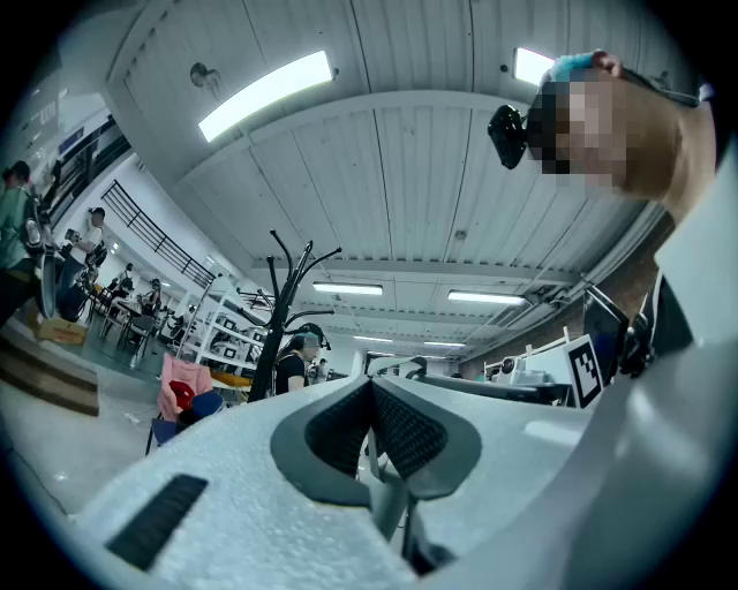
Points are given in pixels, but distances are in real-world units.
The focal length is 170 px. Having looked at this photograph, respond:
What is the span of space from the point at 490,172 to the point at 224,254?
12.652 ft

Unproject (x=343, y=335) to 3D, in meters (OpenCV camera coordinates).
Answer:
(-0.764, 1.297, 4.929)

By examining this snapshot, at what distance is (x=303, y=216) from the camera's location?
2.043 m

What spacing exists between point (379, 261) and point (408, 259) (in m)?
0.435

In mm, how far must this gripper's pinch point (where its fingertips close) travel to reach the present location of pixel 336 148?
1799

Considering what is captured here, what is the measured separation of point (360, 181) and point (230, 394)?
4.114 m

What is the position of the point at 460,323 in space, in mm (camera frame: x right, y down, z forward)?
(2136, 750, 3776)

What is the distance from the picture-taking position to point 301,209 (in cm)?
194.5

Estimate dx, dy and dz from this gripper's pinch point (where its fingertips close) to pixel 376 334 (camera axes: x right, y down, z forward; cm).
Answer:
(18.6, 114.3, 458.4)

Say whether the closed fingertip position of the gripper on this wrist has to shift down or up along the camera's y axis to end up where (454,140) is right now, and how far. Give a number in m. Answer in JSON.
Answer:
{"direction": "up", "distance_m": 1.285}

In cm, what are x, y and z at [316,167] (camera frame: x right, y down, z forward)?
(-51.9, -121.8, 146.3)

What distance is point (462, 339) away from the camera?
14.340 feet

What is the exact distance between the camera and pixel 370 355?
499.9 centimetres

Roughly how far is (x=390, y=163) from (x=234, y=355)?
138.88 inches

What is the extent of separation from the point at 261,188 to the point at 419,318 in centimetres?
381.6

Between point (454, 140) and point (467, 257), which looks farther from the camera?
point (467, 257)

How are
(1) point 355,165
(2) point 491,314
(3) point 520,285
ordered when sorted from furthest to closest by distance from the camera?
1. (2) point 491,314
2. (3) point 520,285
3. (1) point 355,165

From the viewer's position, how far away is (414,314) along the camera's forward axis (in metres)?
4.026

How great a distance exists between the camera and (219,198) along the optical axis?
181.3 centimetres

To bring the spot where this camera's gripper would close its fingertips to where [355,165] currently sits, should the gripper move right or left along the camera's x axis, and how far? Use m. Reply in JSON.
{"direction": "left", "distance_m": 0.135}

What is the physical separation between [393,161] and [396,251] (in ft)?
4.089

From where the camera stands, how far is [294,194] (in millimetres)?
1758

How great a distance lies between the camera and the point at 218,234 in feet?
7.442

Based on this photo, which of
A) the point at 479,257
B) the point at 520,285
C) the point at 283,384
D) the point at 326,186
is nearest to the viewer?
the point at 283,384

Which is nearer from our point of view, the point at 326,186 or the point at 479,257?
the point at 326,186

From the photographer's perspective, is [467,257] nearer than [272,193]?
No

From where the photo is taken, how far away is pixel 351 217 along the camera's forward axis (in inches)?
77.88
